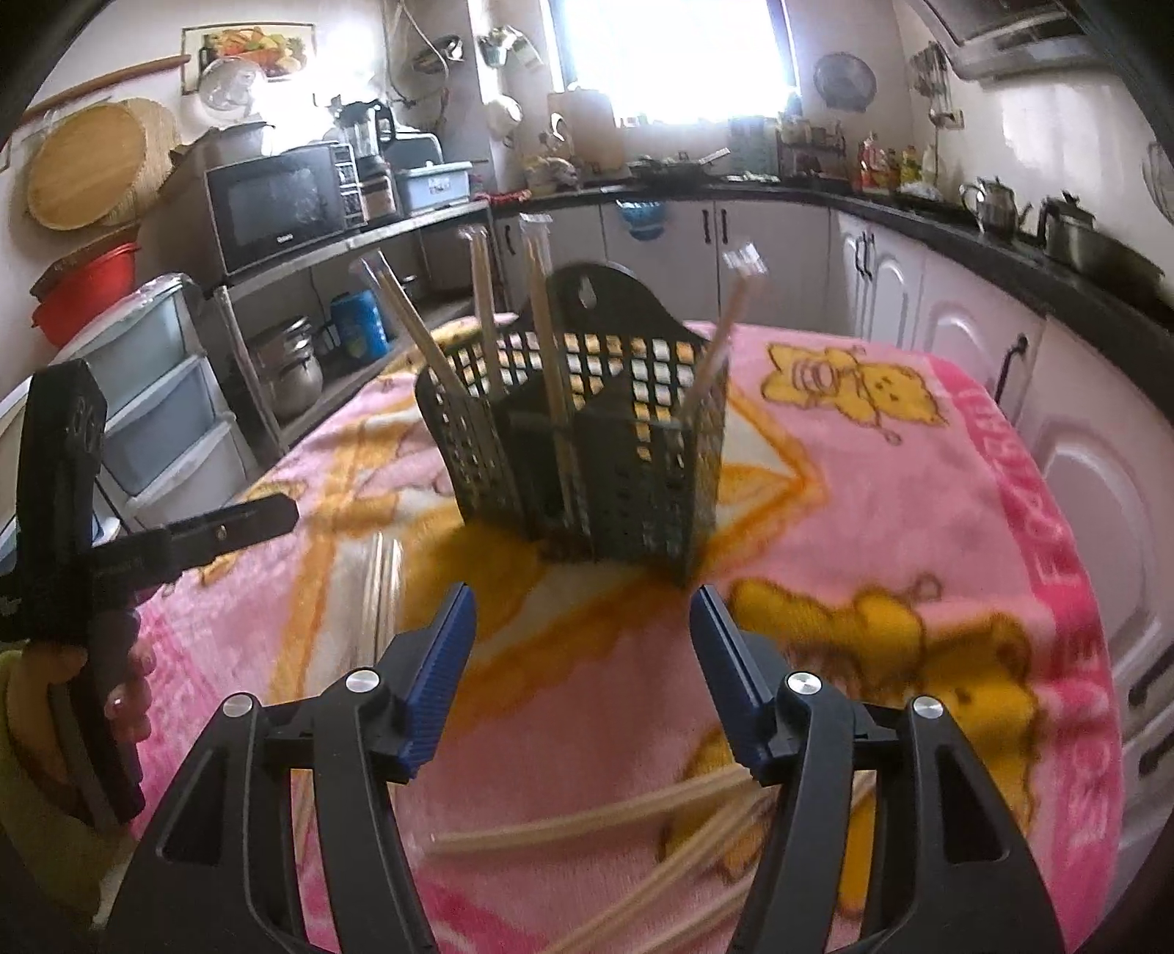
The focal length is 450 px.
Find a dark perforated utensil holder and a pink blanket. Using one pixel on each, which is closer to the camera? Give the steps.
Dark perforated utensil holder: at (646, 472), depth ~ 21.9 cm
Pink blanket: at (894, 538), depth ~ 24.6 cm
Depths: 21.9 < 24.6
Closer: dark perforated utensil holder
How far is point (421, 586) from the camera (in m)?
0.276
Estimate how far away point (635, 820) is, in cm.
15.3
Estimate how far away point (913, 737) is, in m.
0.055
